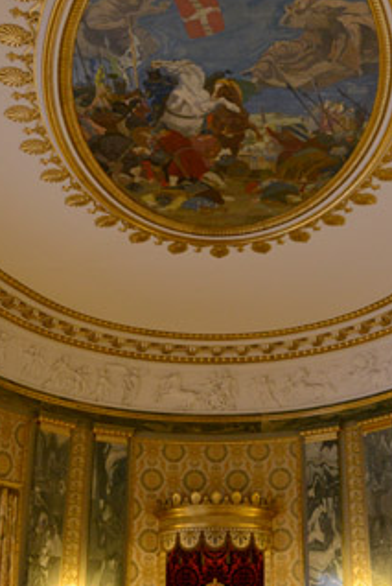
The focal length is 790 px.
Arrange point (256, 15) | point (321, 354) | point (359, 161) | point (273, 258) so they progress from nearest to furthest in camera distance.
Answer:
point (256, 15), point (359, 161), point (273, 258), point (321, 354)

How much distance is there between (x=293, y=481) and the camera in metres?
15.1

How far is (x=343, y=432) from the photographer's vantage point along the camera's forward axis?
1488 cm

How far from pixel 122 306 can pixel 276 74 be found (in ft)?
19.1

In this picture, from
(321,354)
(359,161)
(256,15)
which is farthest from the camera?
(321,354)

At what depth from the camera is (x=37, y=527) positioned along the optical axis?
1354 centimetres

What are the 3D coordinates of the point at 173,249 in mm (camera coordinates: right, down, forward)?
(-351, -682, 12791)

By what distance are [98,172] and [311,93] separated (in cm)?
307

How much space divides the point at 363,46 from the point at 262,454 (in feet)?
28.4

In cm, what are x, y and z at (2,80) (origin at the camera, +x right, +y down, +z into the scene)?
(-223, -245, 945)

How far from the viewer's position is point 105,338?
15.2 meters

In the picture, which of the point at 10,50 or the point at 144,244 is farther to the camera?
the point at 144,244

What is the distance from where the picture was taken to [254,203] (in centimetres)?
1196

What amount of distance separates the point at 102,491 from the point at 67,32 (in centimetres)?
859

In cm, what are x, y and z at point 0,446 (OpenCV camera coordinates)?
(-337, 266, 1362)

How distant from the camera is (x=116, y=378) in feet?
51.0

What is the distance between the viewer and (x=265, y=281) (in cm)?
1358

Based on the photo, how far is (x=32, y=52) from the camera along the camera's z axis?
917 centimetres

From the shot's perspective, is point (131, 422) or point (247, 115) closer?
point (247, 115)

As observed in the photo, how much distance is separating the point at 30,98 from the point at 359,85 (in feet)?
13.0

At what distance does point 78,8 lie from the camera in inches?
346

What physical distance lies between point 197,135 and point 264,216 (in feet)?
6.31

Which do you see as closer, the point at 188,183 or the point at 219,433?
the point at 188,183
